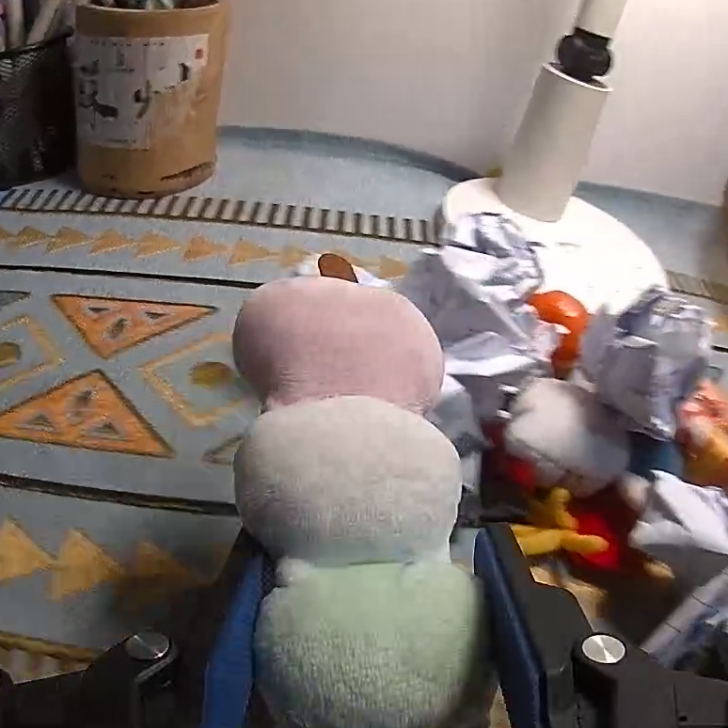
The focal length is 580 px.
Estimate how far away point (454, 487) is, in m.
0.112
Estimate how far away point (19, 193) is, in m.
0.314
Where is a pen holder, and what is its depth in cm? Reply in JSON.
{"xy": [14, 105], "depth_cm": 29.1}
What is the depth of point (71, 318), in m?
0.248
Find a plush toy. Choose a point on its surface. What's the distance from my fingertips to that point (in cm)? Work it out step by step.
Where the fingertips would meet: pixel (371, 538), depth ≈ 13.1 cm
Plush toy: pixel (370, 632), depth ≈ 8.9 cm
Ahead = object depth - fingertip depth = 8.9 - 13.1 = -4.2 cm
Right of the fingertips ≈ 0.0 cm
Down from the fingertips ≈ 0.5 cm
Total distance = sqrt(ahead^2 + right^2 + down^2) = sqrt((-4.2)^2 + 0.0^2 + 0.5^2) = 4.2 cm
